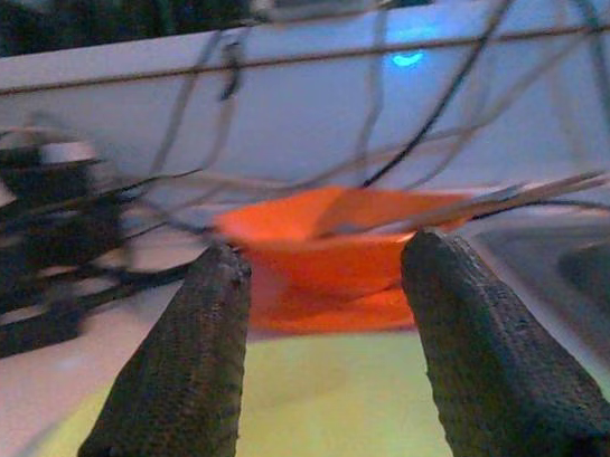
Find the depth of pixel 93,75. (in centimetres)
Maybe 53.5cm.
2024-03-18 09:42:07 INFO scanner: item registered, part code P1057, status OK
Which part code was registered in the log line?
P1057
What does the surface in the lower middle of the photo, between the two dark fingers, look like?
It is a plain, pale yellow-green surface.
Tell me the distance from the camera to pixel 9,20. (in centimetres)
I'd say 56.8cm.
closer to camera: pixel 480,340 or the spot at 459,207?
Pixel 480,340 is closer to the camera.
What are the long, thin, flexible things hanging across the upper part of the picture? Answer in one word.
Cables
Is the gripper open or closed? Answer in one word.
Open
